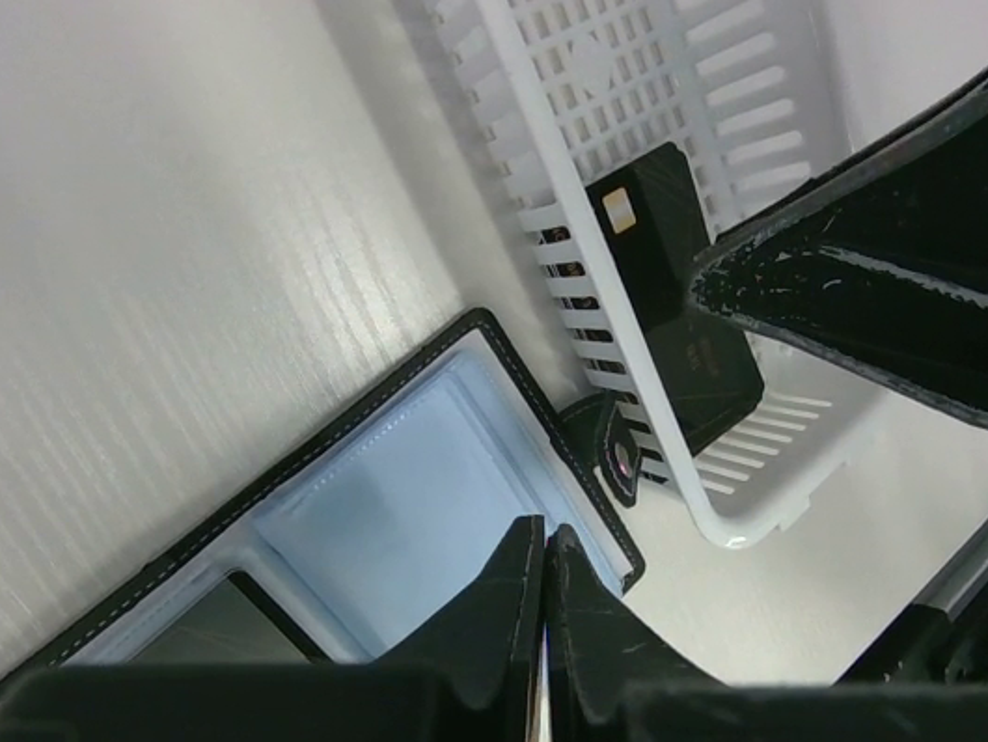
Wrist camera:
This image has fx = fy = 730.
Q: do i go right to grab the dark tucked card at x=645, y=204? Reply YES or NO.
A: YES
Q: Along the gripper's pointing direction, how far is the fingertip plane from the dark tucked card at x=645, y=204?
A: approximately 0.107 m
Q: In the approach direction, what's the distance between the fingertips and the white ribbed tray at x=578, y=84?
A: approximately 0.128 m
